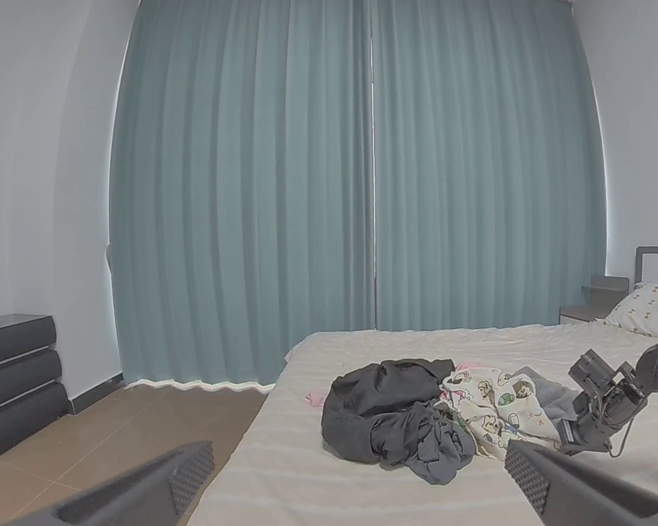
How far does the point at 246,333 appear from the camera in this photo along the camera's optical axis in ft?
6.052

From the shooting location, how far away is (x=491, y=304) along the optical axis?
69.49 inches

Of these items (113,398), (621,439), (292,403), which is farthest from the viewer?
(113,398)

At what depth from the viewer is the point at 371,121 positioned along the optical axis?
174.7cm

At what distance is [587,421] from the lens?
35.2 centimetres

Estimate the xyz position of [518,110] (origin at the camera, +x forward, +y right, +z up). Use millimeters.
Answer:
(1718, 1206, 1023)

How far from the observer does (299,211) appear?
70.84 inches

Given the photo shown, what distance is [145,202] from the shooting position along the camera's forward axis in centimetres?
183.1

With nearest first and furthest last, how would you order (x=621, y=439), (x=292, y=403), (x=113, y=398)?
(x=621, y=439) < (x=292, y=403) < (x=113, y=398)

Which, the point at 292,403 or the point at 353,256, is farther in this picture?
the point at 353,256

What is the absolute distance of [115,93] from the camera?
69.26 inches

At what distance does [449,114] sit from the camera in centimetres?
174.4

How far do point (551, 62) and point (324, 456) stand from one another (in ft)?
8.740

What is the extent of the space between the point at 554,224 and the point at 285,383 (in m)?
1.913

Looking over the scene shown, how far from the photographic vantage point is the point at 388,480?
0.432 m

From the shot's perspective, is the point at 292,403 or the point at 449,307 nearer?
the point at 292,403

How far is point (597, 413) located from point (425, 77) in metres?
1.980

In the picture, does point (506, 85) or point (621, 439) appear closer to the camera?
point (621, 439)

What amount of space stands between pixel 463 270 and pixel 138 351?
2.142m

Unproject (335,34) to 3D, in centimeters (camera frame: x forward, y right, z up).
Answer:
(175.1, 1.3, 145.3)

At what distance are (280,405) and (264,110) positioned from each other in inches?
65.66

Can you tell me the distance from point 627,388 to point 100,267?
2349 millimetres

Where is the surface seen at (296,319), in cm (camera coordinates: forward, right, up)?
(182.1, -19.5, -33.2)
